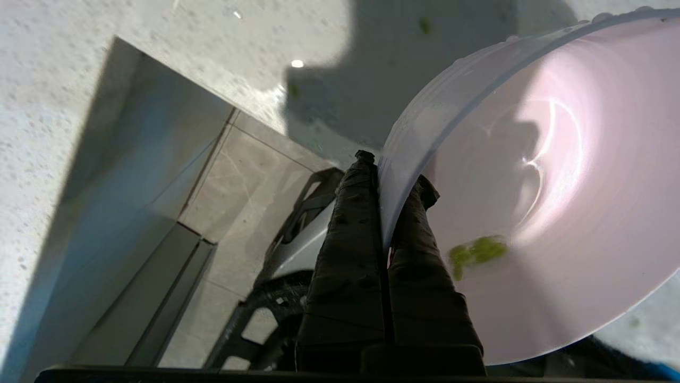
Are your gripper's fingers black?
Yes, your gripper's fingers are black.
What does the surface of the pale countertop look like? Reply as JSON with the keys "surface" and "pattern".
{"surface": "countertop", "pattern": "speckled"}
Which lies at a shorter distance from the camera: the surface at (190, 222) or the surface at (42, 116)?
surface at (42, 116)
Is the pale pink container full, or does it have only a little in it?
It is nearly empty, with just a small bit of something green inside.
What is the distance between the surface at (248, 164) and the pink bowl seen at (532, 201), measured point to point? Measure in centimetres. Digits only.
105.0
